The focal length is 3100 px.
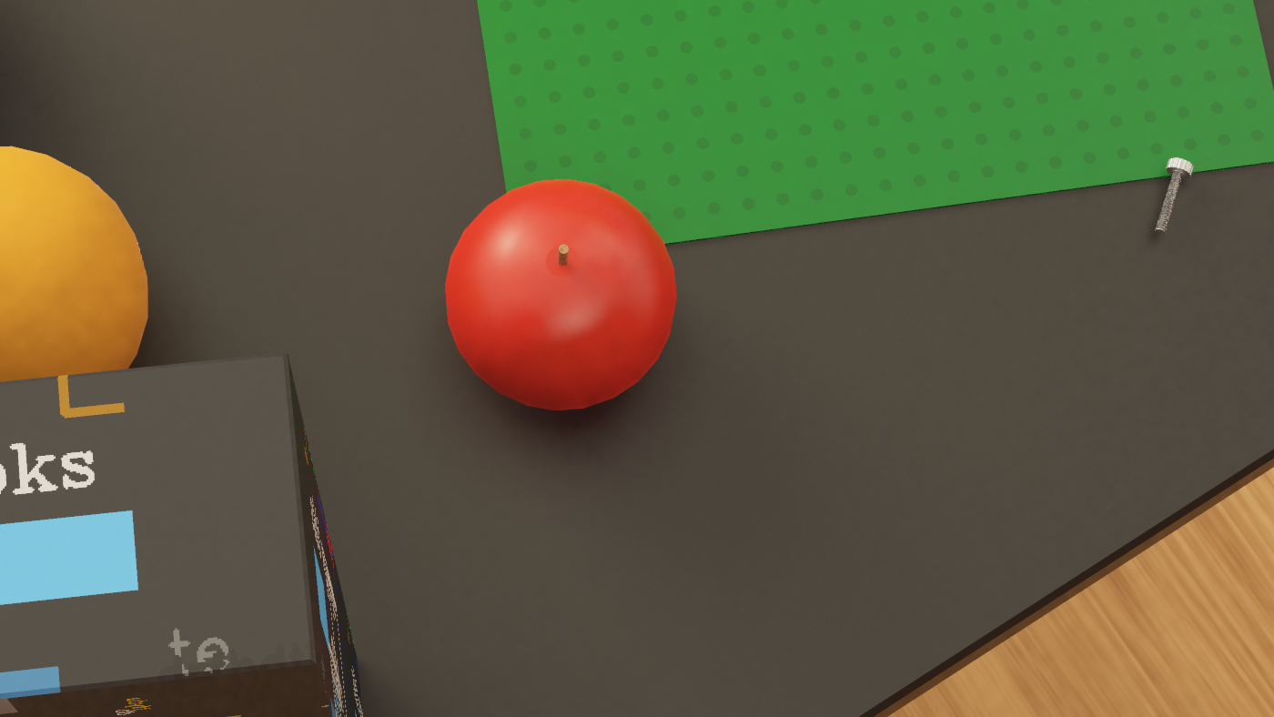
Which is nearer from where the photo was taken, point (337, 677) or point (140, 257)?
point (337, 677)

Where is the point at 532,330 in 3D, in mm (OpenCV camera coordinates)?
(-27, -7, 797)

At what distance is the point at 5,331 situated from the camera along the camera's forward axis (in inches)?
30.53

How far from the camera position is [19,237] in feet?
2.56

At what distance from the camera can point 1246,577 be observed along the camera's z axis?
177.5 centimetres

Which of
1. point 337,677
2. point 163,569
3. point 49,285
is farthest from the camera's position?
point 49,285

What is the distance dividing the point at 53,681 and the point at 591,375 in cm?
29.0

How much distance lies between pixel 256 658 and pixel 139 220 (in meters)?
0.34

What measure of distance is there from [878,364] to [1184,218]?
97mm

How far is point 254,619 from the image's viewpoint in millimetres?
538

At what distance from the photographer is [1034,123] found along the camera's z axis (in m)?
0.87

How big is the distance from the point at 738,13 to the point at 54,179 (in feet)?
0.67

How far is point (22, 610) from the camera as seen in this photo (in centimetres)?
53.6

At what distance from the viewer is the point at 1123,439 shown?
0.85 m

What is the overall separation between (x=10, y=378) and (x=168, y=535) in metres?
0.25

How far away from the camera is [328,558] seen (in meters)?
0.66

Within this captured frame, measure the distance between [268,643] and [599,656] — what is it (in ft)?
0.97

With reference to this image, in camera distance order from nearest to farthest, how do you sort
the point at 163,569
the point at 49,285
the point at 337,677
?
the point at 163,569 < the point at 337,677 < the point at 49,285

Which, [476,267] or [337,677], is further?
[476,267]

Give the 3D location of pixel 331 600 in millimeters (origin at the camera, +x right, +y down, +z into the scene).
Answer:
(-65, 51, 658)

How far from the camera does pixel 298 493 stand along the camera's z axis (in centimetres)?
54.5

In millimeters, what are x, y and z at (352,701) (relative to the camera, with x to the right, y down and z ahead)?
(-67, 82, 737)

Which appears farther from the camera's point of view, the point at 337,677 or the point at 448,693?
the point at 448,693
